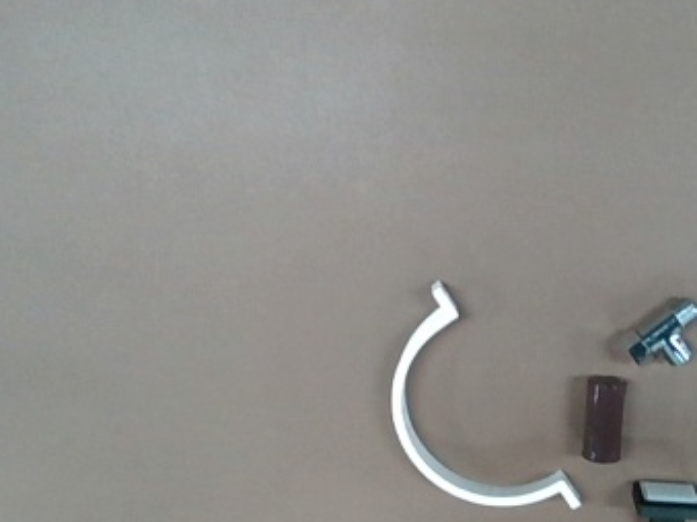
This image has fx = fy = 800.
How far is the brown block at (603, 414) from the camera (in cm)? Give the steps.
True span: about 6.5 cm
Opposite edges: (599, 463), (607, 377)
Span in the image = sqrt((607 - 599)^2 + (463 - 377)^2) = 86 px
Distance = focal length * true span / span in the image = 800 * 6.5 / 86 = 60.5 cm
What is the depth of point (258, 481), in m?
0.643
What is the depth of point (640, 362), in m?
0.584
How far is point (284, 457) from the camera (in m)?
0.637
